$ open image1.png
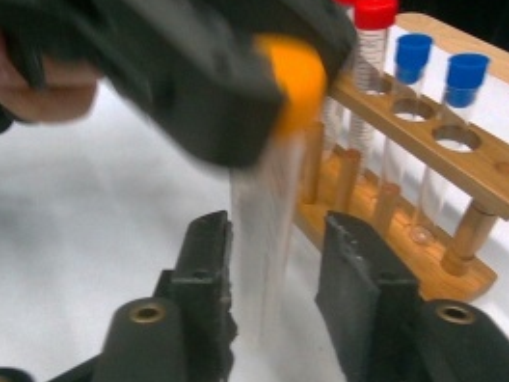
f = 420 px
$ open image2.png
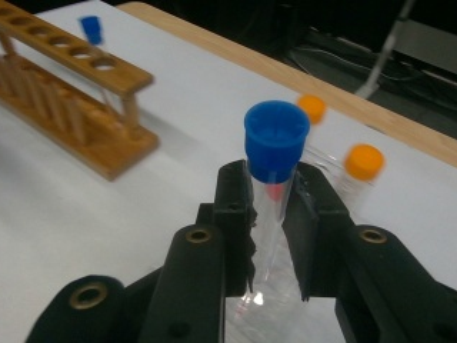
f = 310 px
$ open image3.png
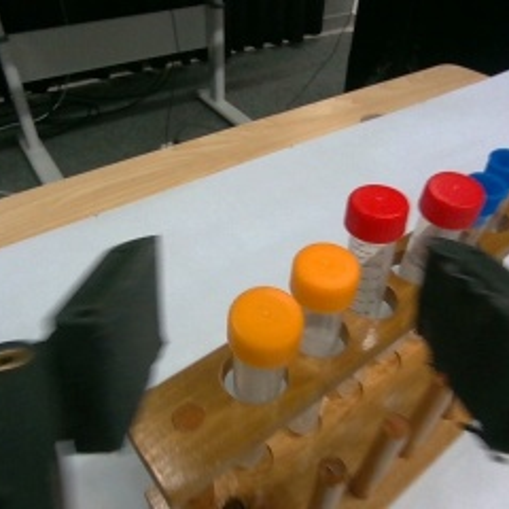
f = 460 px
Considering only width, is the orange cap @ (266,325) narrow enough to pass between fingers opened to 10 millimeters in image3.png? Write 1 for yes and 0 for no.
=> 0
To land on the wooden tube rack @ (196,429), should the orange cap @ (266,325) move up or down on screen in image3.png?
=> down
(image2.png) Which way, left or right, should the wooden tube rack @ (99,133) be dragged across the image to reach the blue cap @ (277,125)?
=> right
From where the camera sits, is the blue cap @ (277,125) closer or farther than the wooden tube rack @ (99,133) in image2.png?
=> closer
